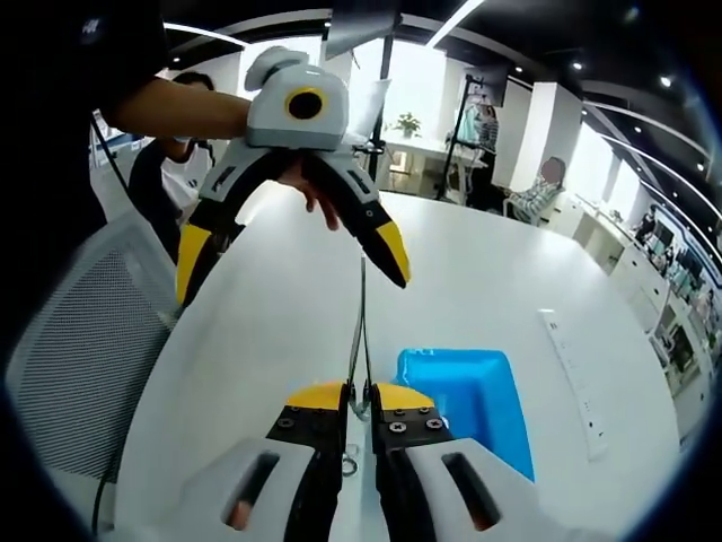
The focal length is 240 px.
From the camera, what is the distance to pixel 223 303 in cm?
28.6

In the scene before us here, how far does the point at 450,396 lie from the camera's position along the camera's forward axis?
22.3 cm

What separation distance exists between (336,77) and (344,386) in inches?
7.48

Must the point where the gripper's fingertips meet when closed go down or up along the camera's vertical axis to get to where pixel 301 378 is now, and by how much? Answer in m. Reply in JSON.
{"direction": "down", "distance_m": 0.045}

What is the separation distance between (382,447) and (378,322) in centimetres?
23.8

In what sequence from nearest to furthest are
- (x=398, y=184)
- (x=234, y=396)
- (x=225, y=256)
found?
(x=234, y=396) < (x=225, y=256) < (x=398, y=184)

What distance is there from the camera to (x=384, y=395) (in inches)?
3.70

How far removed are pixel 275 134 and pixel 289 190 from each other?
52.0 centimetres

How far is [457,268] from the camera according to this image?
41.6cm

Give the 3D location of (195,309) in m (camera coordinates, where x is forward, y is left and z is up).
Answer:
(0.267, 0.229, -0.047)

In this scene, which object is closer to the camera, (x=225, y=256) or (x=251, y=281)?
(x=251, y=281)

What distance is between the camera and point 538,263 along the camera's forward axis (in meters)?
0.48

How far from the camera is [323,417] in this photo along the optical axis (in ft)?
0.24

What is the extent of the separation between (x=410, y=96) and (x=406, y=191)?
1760 mm

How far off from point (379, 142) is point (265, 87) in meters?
0.79

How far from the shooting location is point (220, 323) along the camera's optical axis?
0.853 ft

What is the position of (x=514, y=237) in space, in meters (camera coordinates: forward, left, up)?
(0.579, -0.438, 0.110)

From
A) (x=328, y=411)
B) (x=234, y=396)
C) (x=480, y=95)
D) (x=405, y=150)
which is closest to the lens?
(x=328, y=411)

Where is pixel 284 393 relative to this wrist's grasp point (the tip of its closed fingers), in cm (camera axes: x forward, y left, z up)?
(8.4, 8.2, -5.6)

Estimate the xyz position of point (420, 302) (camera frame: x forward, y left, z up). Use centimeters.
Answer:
(33.7, -8.3, -3.8)

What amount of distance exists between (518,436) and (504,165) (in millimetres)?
4459

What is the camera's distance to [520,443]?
0.14 meters

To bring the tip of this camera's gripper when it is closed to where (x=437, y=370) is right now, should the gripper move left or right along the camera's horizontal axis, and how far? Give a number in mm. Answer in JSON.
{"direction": "right", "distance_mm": 73}

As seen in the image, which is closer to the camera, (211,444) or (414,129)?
(211,444)

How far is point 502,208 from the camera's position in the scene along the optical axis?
179.7cm

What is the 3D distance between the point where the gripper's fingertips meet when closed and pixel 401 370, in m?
0.08

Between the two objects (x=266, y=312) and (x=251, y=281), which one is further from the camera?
(x=251, y=281)
